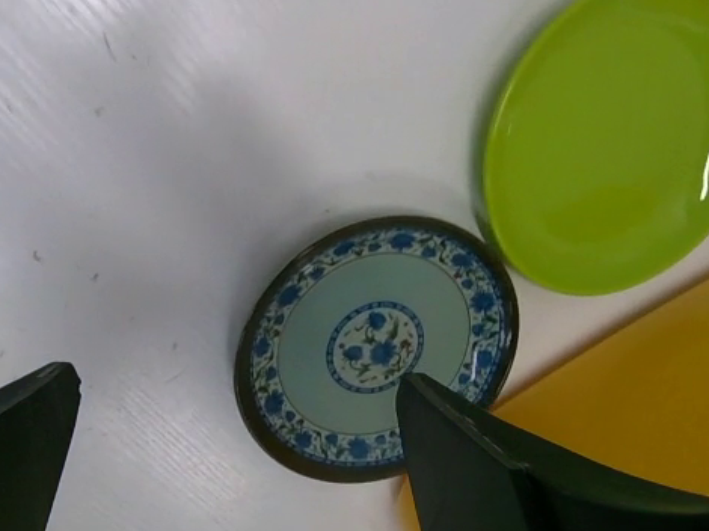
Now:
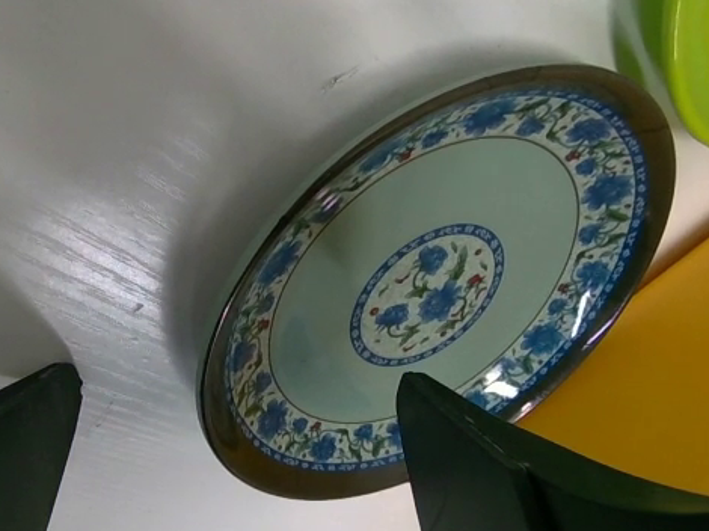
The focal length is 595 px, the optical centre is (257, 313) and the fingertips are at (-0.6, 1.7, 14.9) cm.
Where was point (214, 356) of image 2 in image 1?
[246, 338]
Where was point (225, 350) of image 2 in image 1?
[253, 336]
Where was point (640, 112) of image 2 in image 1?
[484, 253]
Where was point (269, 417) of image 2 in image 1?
[272, 400]
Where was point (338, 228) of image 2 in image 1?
[322, 286]
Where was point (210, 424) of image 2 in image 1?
[238, 385]
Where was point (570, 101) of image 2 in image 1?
[445, 240]
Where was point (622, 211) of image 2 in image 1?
[493, 316]
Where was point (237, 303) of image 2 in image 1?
[263, 309]
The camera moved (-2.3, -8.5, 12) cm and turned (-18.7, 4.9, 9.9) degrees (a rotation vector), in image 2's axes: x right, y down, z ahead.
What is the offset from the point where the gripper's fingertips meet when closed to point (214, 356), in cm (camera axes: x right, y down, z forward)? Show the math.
In image 1: (246, 338)
Lens distortion: small
Without the rotation = (246, 338) rotated by (18.7, -4.9, -9.9) degrees = (180, 146)
Parallax in y = 146 - 356 = -210 px
Pixels from centre = 146 - 313 = -167 px
Depth = (focal length × move down - pixels from centre × move ahead) / parallax = (595 × (-8.5) - (-167) × 12) / (-210) = (-5057.5 - (-2004)) / (-210) = -3053.5 / (-210) = 14.5 cm
Right of the camera = (x - centre x) × depth / focal length = (214 - 257) × 14.5 / 595 = -1.0 cm
Down from the camera = (y - centre y) × depth / focal length = (356 - 313) × 14.5 / 595 = 1.0 cm
Offset = (right, down, depth) - fingertips = (-1.0, 1.0, 14.5) - (-0.6, 1.7, 14.9) = (-0.4, -0.7, -0.4) cm
Between the fingers? yes
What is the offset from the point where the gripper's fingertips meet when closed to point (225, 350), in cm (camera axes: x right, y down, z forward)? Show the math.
In image 1: (253, 336)
Lens distortion: small
Without the rotation = (253, 336) rotated by (18.7, -4.9, -9.9) degrees = (187, 142)
Parallax in y = 142 - 350 = -208 px
Pixels from centre = 142 - 313 = -171 px
Depth = (focal length × move down - pixels from centre × move ahead) / parallax = (595 × (-8.5) - (-171) × 12) / (-208) = (-5057.5 - (-2052)) / (-208) = -3005.5 / (-208) = 14.4 cm
Right of the camera = (x - centre x) × depth / focal length = (225 - 257) × 14.4 / 595 = -0.8 cm
Down from the camera = (y - centre y) × depth / focal length = (350 - 313) × 14.4 / 595 = 0.9 cm
Offset = (right, down, depth) - fingertips = (-0.8, 0.9, 14.4) - (-0.6, 1.7, 14.9) = (-0.2, -0.8, -0.5) cm
Between the fingers? yes
